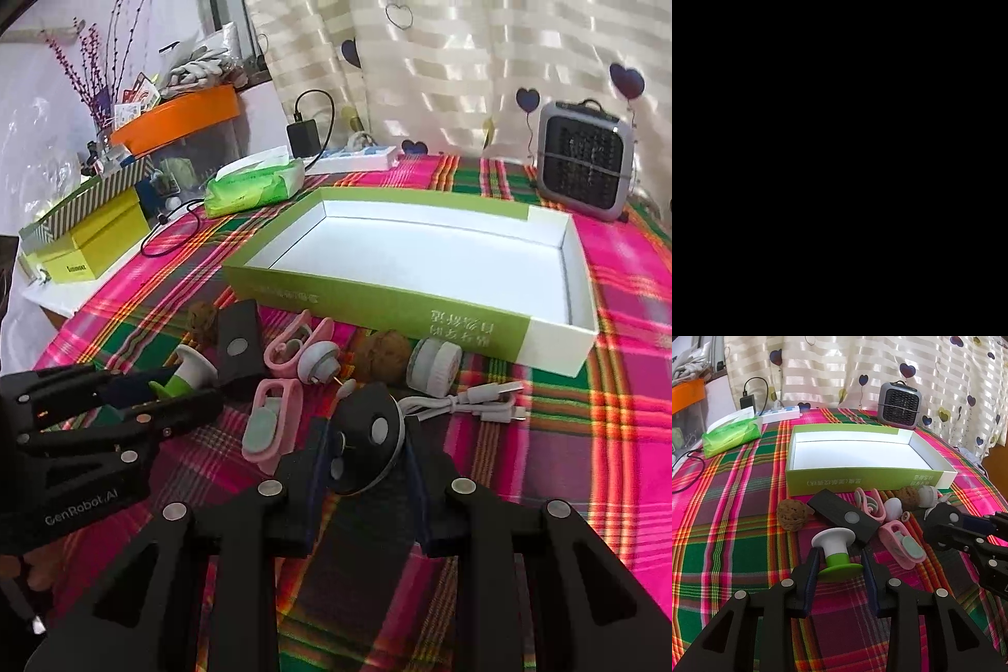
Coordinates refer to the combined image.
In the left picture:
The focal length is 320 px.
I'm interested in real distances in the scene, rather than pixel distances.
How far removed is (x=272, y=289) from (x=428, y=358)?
0.388 ft

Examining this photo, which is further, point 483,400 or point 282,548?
point 483,400

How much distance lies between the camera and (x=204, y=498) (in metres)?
0.134

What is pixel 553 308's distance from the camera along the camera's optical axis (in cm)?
17.5

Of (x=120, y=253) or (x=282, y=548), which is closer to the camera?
(x=282, y=548)

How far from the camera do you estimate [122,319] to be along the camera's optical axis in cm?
27.9

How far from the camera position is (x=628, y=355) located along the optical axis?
0.446 feet

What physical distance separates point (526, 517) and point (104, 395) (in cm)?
19.5

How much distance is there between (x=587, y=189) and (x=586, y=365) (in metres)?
0.250

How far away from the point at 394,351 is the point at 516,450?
77 mm

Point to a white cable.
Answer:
(467,403)

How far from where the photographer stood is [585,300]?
0.458 feet

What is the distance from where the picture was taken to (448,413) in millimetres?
144

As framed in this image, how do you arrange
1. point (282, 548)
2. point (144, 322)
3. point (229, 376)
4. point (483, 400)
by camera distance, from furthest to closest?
1. point (144, 322)
2. point (229, 376)
3. point (483, 400)
4. point (282, 548)

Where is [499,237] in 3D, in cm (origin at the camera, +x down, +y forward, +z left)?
(-8.7, 24.2, -14.1)

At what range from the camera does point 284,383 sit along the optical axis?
5.99 inches

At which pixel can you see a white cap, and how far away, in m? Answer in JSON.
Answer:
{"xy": [433, 364], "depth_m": 0.136}

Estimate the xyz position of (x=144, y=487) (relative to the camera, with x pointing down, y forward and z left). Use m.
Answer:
(0.054, 0.091, 0.071)

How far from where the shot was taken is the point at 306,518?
0.071 meters
